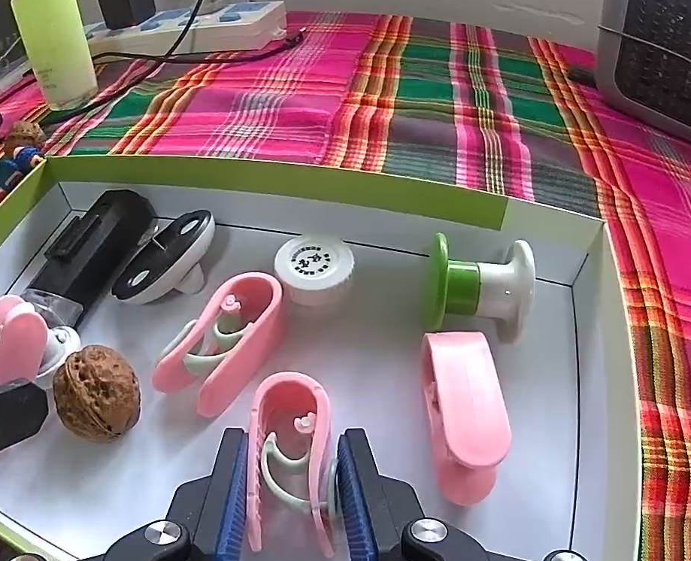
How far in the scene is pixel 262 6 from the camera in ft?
1.177

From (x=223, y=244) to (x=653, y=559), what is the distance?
0.195 metres

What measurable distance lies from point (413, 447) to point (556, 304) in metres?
0.079

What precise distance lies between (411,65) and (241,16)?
0.493ft

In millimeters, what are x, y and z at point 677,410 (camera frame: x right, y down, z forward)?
(125, 43, 134)

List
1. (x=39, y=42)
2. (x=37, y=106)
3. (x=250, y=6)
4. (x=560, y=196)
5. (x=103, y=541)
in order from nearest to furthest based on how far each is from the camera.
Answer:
1. (x=103, y=541)
2. (x=560, y=196)
3. (x=39, y=42)
4. (x=37, y=106)
5. (x=250, y=6)

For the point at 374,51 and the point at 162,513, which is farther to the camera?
the point at 374,51

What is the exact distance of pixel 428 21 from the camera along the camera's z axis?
1.300 feet

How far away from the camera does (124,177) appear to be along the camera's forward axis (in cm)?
18.2

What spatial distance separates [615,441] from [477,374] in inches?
1.73

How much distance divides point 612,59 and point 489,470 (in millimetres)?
298

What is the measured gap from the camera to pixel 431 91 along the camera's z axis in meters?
0.282

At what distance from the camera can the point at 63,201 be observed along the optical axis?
0.197 m

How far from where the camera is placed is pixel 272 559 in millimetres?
106

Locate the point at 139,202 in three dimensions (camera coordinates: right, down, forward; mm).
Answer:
(-85, -34, 180)

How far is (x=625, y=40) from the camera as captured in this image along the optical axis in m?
0.245

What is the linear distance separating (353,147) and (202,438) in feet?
0.534

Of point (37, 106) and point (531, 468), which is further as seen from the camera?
point (37, 106)

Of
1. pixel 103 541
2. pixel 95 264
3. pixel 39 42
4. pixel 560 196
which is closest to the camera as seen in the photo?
pixel 103 541

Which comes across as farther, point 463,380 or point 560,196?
point 560,196

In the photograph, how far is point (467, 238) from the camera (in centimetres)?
16.4

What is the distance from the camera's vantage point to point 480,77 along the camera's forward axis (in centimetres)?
30.4

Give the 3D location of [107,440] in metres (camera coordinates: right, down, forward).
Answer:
(-0.070, 0.047, 0.118)
